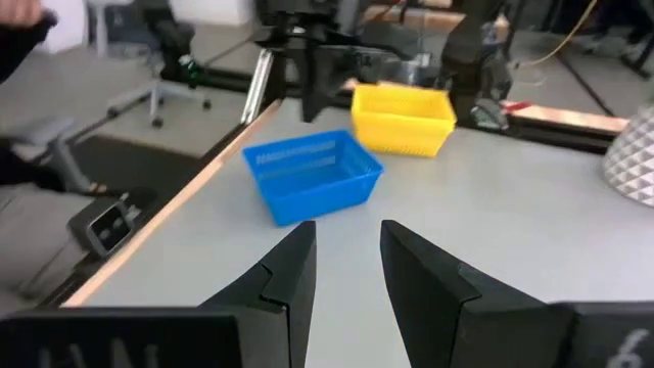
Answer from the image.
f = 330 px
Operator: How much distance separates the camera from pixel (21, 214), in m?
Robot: 1.379
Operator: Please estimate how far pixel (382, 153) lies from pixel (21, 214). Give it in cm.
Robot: 161.2
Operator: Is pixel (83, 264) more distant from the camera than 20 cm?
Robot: Yes
